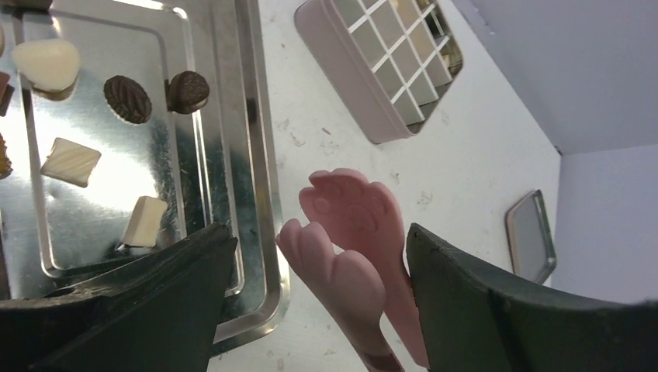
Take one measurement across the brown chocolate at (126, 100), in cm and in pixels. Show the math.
Actual span ~ 2.6 cm
Edge pixels: (115, 112), (141, 86)
Span in the image = sqrt((141 - 115)**2 + (112 - 86)**2) = 37 px
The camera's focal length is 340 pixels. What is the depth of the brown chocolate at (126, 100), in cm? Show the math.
Distance from the camera = focal length * actual span / span in the image = 340 * 2.6 / 37 = 23.9 cm
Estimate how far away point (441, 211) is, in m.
0.500
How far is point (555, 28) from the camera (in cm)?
58.9
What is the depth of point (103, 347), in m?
0.066
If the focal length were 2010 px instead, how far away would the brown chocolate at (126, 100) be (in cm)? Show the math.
Distance from the camera = focal length * actual span / span in the image = 2010 * 2.6 / 37 = 141.2 cm
